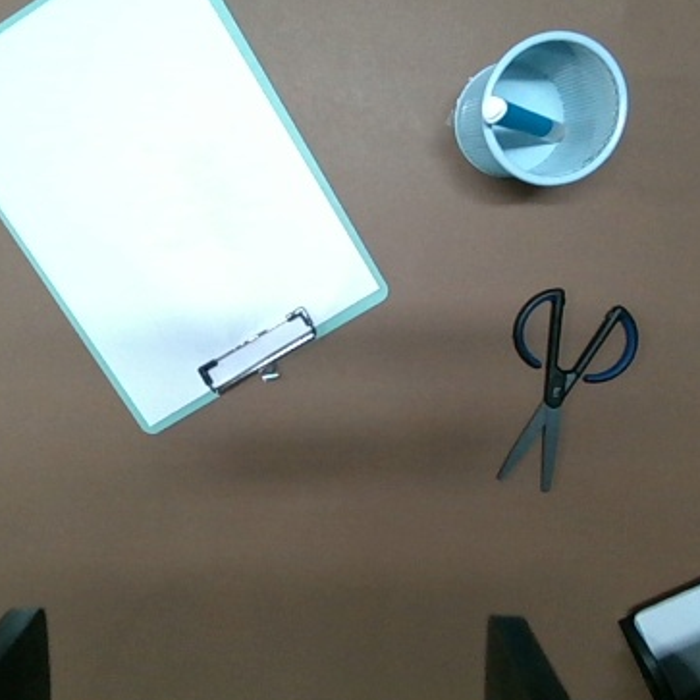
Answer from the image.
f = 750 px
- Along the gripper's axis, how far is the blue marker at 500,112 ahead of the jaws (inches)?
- 11.4 inches
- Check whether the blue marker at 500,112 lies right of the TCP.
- yes
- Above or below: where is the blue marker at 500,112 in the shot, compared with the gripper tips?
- above
